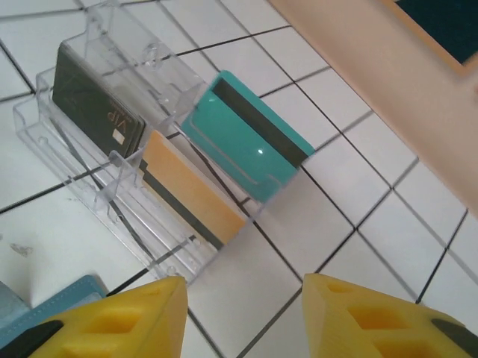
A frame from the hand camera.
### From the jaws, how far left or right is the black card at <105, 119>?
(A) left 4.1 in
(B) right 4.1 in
(A) left 4.1 in

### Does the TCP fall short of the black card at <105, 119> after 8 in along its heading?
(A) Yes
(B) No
(B) No

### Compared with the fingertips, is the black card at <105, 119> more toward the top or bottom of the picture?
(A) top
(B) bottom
(A) top

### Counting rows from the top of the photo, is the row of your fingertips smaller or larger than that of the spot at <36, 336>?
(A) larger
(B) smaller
(B) smaller

